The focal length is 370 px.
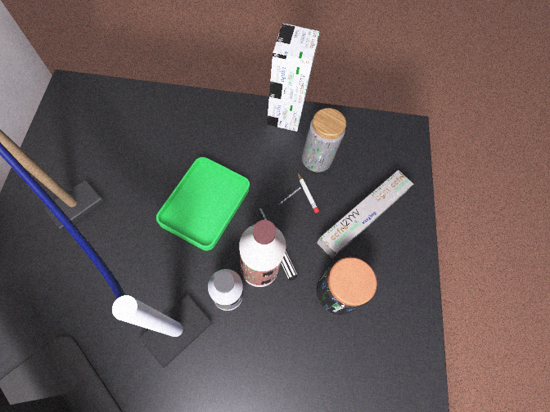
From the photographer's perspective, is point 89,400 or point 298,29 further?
point 298,29

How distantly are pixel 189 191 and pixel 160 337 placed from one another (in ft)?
0.890

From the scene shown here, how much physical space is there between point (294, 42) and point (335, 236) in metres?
0.342

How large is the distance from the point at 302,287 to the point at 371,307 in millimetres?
128

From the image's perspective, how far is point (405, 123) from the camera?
819 mm

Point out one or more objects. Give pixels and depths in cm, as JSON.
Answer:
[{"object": "box", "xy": [364, 214], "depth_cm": 68.3}, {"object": "jar", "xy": [346, 286], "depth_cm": 56.1}, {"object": "bottle", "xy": [261, 253], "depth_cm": 50.0}]

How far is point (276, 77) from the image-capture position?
2.152 feet

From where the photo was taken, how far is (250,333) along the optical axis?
0.624 m

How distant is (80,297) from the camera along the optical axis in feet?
2.057

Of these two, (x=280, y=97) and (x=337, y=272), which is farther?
(x=280, y=97)

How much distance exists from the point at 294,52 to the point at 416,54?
1.560 metres

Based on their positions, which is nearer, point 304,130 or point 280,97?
point 280,97

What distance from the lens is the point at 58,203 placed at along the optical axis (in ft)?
2.215

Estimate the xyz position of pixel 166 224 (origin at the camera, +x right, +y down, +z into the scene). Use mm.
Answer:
(-204, 35, 686)

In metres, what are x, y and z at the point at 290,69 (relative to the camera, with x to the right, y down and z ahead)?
(0.028, -0.236, 0.630)

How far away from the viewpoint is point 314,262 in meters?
0.680

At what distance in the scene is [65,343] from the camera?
58.8cm

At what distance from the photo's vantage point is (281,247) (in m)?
0.519
